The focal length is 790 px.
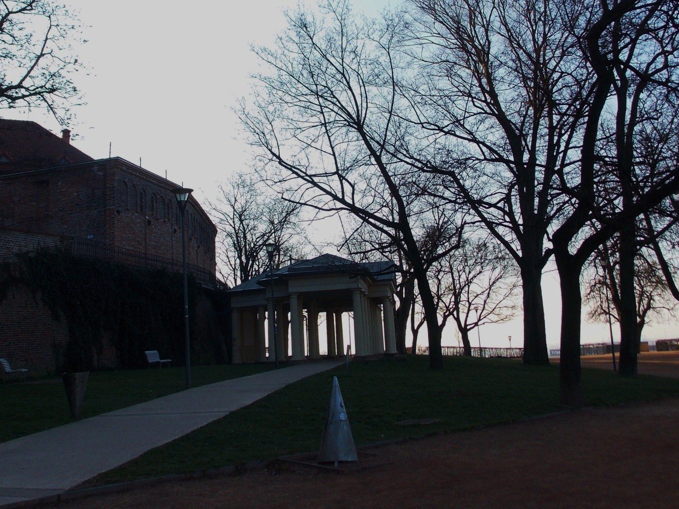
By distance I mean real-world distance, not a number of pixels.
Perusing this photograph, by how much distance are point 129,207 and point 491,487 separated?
39.0 meters

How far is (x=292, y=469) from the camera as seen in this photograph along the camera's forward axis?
924cm

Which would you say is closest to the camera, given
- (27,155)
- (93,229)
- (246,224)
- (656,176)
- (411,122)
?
(656,176)

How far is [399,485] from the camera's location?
8218 mm

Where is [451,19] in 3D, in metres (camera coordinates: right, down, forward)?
(3.66, -7.68, 25.00)

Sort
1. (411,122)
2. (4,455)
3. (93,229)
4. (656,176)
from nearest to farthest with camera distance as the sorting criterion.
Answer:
(4,455), (656,176), (411,122), (93,229)

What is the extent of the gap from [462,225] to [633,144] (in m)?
6.88

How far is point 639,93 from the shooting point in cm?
1638

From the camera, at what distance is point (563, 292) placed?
15.8 m

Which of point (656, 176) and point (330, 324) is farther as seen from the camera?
point (330, 324)

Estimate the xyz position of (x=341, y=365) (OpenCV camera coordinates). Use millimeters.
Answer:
(115, 4160, 30242)

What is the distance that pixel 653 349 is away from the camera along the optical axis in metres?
68.6

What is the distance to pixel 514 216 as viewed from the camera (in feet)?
70.7

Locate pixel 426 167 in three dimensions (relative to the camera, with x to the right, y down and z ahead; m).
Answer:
(2.09, -2.09, 18.61)

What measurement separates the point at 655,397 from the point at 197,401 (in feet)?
32.8

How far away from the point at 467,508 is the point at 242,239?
5637cm

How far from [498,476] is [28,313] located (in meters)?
22.7

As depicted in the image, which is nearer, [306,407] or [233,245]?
[306,407]

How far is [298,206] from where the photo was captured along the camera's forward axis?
2988 cm

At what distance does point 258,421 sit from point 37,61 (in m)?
11.8

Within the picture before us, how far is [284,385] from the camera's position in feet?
64.1

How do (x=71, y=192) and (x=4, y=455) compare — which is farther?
(x=71, y=192)

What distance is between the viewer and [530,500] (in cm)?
741
